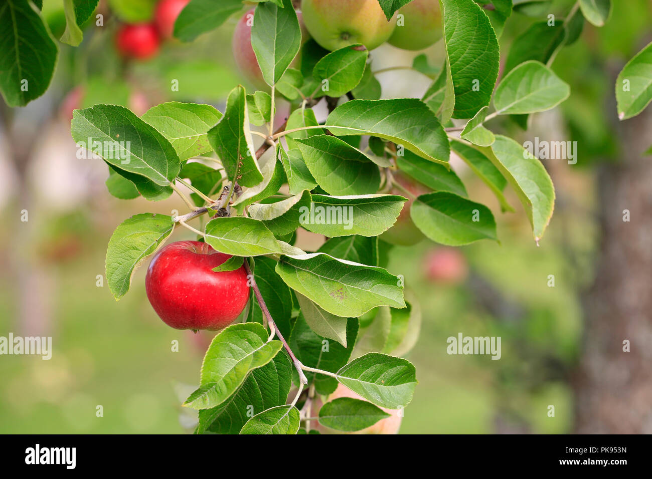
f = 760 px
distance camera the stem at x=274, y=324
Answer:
0.540 m
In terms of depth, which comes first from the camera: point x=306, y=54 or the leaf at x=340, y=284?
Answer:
The leaf at x=340, y=284
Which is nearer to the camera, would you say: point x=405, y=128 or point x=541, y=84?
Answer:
Point x=405, y=128
